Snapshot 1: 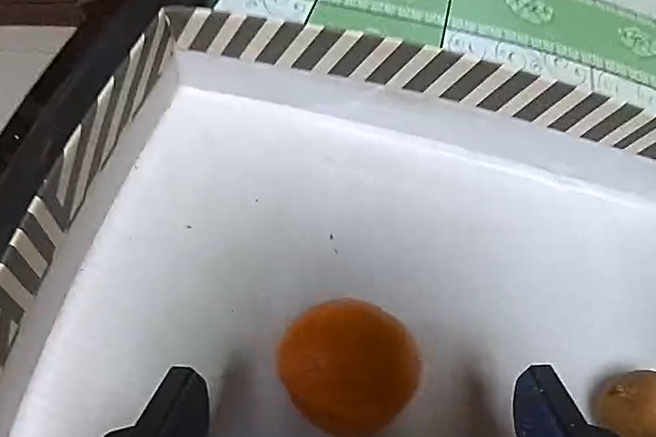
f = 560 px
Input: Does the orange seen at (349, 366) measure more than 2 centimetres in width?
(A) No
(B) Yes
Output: (B) Yes
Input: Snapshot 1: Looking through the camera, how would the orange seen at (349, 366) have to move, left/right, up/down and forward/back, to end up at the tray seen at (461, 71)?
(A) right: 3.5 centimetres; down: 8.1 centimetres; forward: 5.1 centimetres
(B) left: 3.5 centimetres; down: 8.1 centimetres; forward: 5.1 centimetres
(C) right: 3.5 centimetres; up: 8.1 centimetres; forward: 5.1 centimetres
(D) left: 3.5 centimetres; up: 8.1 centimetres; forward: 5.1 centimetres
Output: (C) right: 3.5 centimetres; up: 8.1 centimetres; forward: 5.1 centimetres
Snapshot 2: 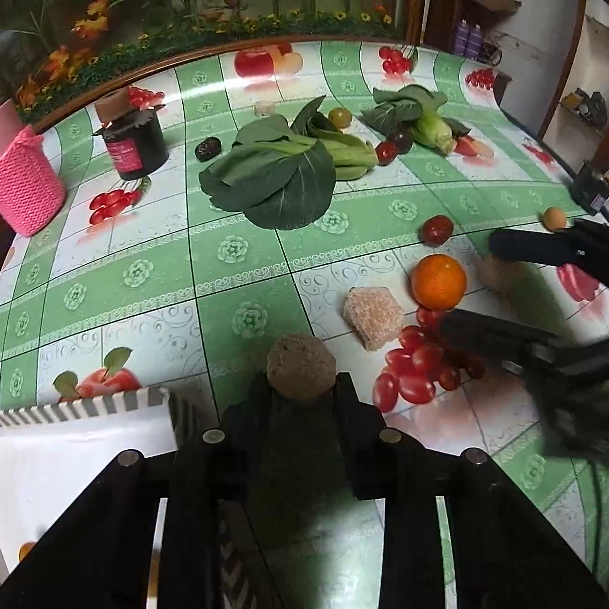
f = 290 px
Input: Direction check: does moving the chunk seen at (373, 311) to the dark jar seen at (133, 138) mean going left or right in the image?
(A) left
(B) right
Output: (A) left
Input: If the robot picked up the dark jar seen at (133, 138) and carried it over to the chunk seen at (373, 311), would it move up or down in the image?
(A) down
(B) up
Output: (A) down
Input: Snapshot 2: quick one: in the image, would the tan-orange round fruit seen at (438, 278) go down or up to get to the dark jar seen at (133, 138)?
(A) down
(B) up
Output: (B) up
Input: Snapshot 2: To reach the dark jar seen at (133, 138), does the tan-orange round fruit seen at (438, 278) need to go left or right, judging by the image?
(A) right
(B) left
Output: (B) left
